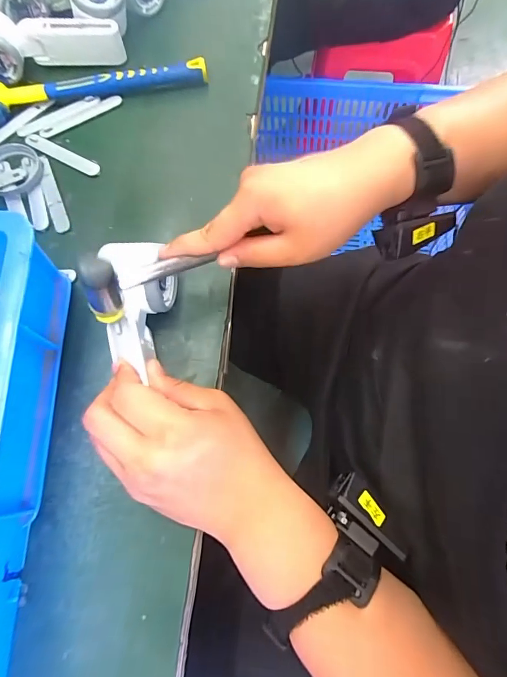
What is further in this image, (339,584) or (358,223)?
(358,223)

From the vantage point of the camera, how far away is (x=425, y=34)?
83.3 centimetres

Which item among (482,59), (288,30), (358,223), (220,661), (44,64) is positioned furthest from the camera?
(482,59)

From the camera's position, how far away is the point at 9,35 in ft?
1.423

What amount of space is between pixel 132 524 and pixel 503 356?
0.290 metres

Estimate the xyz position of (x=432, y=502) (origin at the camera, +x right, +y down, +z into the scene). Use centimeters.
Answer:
(12.6, 11.3, 28.0)

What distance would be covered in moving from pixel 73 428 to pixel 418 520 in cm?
27.8

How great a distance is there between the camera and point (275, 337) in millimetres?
583

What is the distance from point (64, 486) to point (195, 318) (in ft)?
0.558

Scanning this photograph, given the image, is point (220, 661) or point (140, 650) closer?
point (140, 650)

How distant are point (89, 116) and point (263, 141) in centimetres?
70.9

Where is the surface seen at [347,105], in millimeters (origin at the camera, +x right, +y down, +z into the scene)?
(230, -564, 933)

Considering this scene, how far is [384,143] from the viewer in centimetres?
29.1

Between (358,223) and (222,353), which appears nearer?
(358,223)

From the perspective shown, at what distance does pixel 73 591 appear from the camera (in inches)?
12.15

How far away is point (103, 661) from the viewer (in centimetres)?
29.5

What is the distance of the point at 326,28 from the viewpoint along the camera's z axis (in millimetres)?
793

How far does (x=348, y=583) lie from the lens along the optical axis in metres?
0.261

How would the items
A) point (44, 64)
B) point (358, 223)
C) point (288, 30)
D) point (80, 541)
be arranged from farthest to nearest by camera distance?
point (288, 30)
point (44, 64)
point (80, 541)
point (358, 223)

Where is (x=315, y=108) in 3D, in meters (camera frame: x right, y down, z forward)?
(0.153, -0.560, 0.944)

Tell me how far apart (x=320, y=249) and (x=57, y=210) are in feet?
0.909

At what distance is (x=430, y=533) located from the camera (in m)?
0.278

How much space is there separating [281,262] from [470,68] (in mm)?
1587
